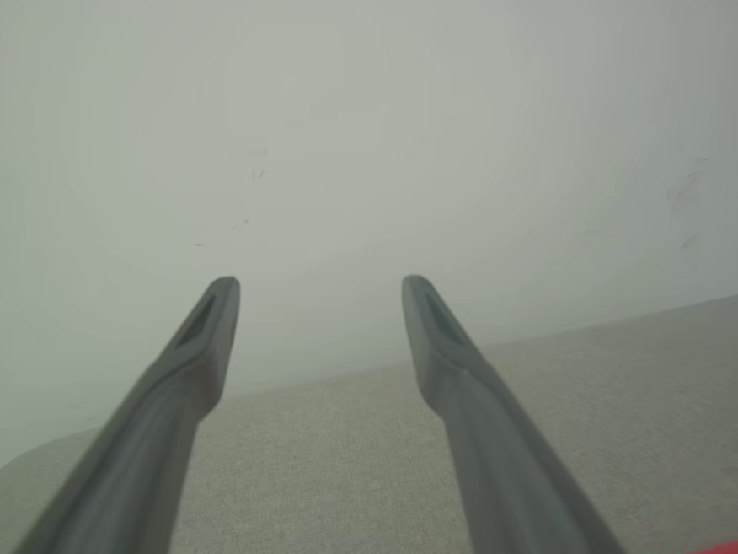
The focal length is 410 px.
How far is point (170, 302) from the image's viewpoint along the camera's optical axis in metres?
0.62

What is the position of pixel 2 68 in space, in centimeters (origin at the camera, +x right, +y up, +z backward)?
(-47.2, 26.9, -47.3)

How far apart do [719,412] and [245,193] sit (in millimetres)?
581

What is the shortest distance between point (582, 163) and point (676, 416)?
0.45 metres

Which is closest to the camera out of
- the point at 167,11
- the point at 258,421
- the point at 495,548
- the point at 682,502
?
the point at 495,548

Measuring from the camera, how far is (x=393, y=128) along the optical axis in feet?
1.99

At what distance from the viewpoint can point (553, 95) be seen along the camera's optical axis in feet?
2.10

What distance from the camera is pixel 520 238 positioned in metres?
0.71

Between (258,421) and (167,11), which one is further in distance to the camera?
(167,11)

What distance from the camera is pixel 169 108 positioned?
534 millimetres

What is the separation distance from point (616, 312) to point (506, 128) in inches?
16.12

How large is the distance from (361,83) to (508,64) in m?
0.22

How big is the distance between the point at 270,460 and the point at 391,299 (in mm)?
364

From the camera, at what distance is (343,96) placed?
0.58 metres

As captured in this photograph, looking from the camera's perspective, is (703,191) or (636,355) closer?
(636,355)

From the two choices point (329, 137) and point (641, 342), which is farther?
point (329, 137)

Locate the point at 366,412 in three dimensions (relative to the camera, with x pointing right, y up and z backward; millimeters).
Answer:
(-2, -139, -433)

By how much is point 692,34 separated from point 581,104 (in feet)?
0.69

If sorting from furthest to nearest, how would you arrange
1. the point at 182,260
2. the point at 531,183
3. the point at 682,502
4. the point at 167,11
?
the point at 531,183 > the point at 182,260 > the point at 167,11 > the point at 682,502

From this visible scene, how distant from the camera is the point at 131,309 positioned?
611 millimetres

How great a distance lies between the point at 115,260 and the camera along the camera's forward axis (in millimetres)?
583

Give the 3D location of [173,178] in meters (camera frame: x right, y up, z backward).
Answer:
(-0.277, 0.141, -0.564)

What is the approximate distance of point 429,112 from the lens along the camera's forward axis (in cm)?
61.1
